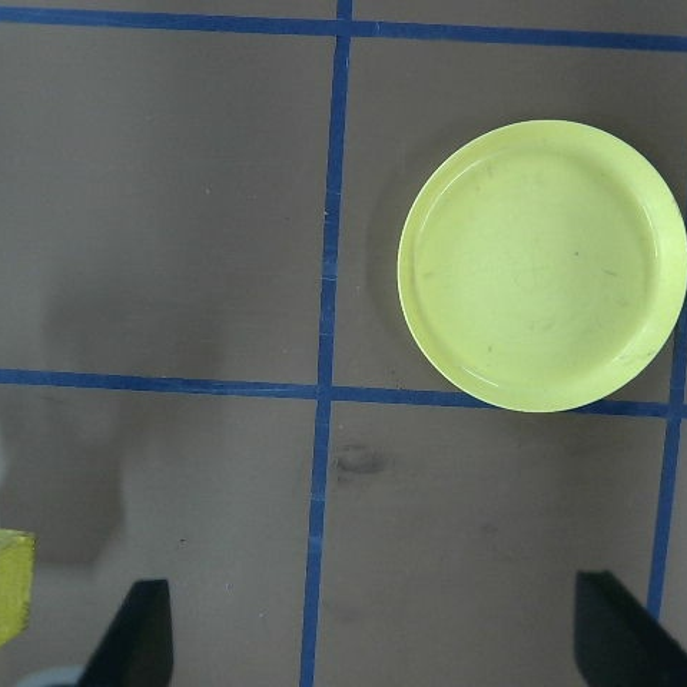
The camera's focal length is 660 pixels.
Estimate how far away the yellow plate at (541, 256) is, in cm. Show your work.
True size ~ 18.5 cm
Edge pixels: (543, 120), (543, 410)
Size in the image = 410 - 120 = 290 px
Depth = focal length * true size / size in the image = 660 * 18.5 / 290 = 42.1 cm
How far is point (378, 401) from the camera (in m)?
0.450
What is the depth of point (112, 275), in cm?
44.4
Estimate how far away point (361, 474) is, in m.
0.455
